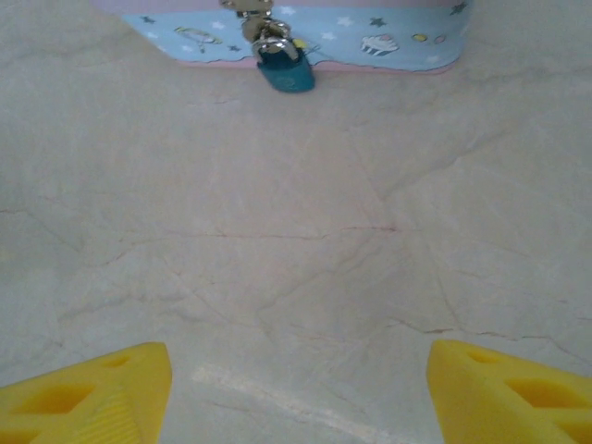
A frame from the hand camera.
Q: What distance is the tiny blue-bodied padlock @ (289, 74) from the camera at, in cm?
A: 18.3
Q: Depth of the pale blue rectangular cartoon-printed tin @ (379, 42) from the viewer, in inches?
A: 6.3
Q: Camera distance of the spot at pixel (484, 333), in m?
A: 0.170
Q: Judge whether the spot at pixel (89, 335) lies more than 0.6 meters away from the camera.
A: No
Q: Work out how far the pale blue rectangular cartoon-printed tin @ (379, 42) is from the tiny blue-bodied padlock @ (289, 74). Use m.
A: 0.047
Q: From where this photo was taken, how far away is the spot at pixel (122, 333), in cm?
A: 23.6
